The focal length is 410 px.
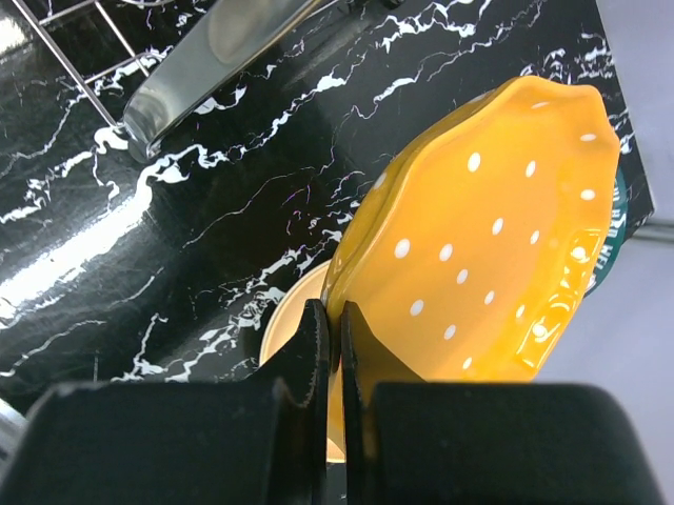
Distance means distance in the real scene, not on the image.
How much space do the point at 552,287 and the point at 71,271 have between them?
0.338 m

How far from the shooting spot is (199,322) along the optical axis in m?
0.353

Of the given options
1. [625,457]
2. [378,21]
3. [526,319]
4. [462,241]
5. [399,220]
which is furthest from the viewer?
[378,21]

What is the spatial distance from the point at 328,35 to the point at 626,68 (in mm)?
389

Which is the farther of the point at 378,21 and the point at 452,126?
the point at 378,21

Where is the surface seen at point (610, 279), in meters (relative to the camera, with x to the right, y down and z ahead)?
(0.374, 0.031, 0.567)

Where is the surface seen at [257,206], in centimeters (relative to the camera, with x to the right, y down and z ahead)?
(-7.2, -4.4, 35.8)

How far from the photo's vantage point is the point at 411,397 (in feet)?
0.109

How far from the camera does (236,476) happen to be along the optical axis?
1.17 inches

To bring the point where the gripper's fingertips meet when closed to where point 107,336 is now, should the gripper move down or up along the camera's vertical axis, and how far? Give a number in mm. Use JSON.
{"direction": "down", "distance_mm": 44}

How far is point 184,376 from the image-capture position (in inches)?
14.02

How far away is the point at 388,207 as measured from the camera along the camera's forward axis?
133 millimetres

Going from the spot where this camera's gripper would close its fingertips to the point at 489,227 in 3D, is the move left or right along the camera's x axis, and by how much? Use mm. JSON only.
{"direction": "right", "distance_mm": 73}

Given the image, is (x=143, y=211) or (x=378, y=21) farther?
(x=378, y=21)

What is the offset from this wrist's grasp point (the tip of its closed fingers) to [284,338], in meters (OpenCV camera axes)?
(-0.047, 0.051, 0.207)

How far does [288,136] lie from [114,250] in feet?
0.555

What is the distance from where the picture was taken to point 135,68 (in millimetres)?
305

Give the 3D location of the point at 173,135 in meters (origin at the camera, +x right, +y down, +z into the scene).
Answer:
(-0.132, -0.096, 0.322)

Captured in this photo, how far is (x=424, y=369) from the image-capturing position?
0.210m

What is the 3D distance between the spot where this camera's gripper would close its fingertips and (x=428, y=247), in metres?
0.052

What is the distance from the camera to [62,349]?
0.316m

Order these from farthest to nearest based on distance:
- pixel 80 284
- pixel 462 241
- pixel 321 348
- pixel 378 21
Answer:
1. pixel 378 21
2. pixel 80 284
3. pixel 462 241
4. pixel 321 348

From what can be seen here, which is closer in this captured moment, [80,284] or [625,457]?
[625,457]

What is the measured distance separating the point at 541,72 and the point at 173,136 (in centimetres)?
40.0

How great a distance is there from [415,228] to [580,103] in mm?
96

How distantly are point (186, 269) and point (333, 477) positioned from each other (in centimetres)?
27.8

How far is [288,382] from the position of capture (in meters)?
0.078
